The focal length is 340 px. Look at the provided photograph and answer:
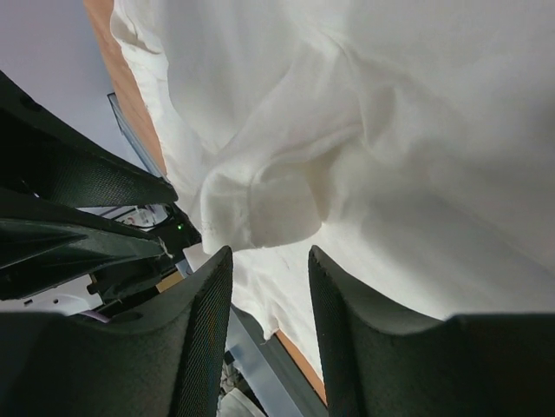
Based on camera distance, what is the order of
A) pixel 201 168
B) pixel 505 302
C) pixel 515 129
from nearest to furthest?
1. pixel 515 129
2. pixel 505 302
3. pixel 201 168

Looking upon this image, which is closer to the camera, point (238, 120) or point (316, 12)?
point (316, 12)

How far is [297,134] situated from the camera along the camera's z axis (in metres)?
0.13

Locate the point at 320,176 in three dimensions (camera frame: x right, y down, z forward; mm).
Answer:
(21, -14, 151)

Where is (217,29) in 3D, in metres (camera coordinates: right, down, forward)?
(-0.029, -0.090, 0.170)

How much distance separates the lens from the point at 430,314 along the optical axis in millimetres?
134

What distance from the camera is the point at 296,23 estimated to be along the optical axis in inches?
4.75

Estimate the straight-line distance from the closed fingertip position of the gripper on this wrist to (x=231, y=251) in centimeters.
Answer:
2.1

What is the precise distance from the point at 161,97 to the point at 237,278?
195mm

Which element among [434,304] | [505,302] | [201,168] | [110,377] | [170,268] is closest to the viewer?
[110,377]

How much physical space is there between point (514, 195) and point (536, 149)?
0.01 m

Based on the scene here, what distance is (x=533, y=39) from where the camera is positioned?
0.07 meters

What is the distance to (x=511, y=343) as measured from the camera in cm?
3.2

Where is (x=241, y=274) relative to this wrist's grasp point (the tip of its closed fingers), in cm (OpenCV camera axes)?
(-3.2, 4.9, 20.2)

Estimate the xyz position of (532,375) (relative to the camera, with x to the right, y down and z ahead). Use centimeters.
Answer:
(2.4, 1.5, 3.1)

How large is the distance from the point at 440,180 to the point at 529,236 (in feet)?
0.09

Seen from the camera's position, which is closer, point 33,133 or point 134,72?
point 33,133

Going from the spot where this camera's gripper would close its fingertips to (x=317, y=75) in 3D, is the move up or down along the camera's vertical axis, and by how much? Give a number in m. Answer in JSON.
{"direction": "up", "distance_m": 0.067}

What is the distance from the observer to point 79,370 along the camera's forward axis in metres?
0.04

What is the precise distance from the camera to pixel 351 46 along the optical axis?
4.14 inches

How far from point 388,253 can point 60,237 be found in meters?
0.14

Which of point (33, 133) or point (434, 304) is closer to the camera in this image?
point (434, 304)

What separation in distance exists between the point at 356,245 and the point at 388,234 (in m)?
0.03

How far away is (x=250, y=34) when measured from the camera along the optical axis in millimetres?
148

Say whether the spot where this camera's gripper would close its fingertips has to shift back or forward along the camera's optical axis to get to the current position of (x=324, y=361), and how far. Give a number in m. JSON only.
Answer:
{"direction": "back", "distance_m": 0.045}

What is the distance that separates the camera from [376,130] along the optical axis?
11.3 centimetres

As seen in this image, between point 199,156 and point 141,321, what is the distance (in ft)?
0.80
